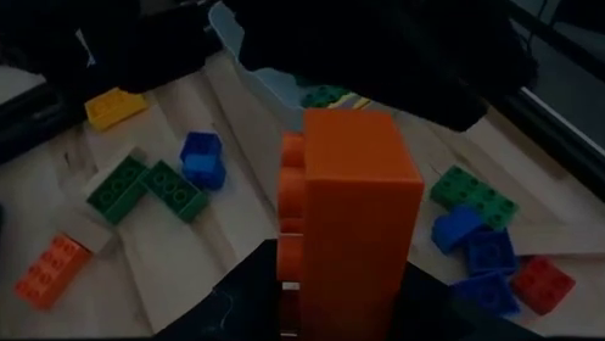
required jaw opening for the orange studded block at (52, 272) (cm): 3.6
